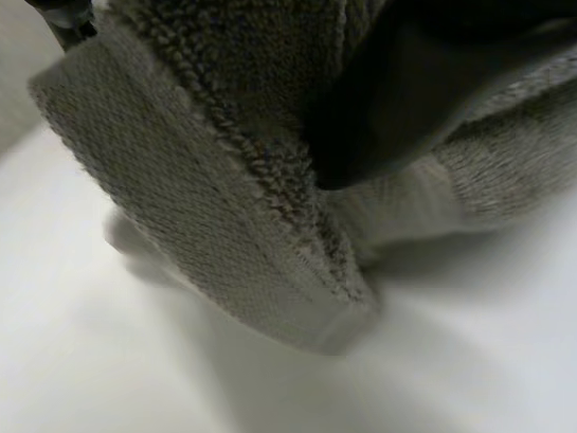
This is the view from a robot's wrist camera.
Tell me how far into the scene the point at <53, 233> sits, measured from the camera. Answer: I'd estimate 0.370 meters.
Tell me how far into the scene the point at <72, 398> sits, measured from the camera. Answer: I'd estimate 0.242 meters.
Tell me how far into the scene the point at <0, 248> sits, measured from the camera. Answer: I'd estimate 0.397 meters.
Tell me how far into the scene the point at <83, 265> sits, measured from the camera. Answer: I'd estimate 0.320 meters.
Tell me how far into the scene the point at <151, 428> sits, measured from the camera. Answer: I'd estimate 0.217 meters.
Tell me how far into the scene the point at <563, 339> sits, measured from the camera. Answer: I'd estimate 0.169 meters.
